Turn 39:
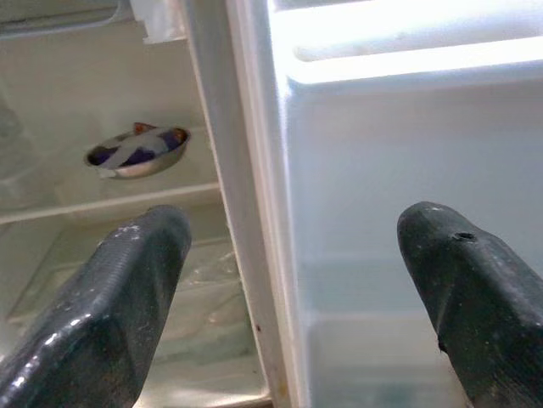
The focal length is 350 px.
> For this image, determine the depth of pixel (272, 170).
0.232 meters
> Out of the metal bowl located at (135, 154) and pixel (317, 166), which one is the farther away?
the metal bowl located at (135, 154)
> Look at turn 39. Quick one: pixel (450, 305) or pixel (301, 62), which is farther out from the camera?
pixel (301, 62)
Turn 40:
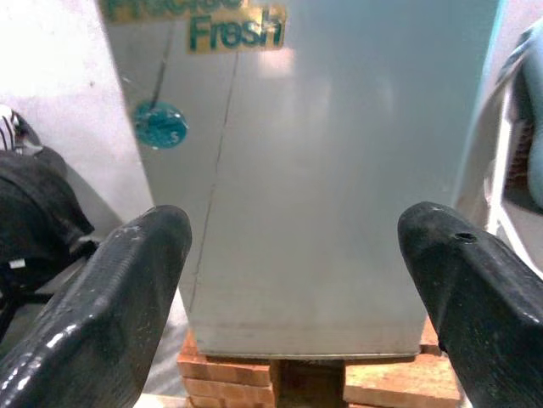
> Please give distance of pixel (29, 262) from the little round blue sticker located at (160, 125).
0.666 meters
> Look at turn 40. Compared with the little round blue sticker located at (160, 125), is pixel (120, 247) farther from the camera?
nope
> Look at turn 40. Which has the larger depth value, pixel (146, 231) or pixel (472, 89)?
pixel (472, 89)
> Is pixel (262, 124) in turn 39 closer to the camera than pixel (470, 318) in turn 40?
nope
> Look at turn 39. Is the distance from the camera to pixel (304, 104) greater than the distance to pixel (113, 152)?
nope
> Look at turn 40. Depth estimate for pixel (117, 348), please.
0.062 meters
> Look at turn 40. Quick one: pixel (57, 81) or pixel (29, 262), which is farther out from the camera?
pixel (57, 81)
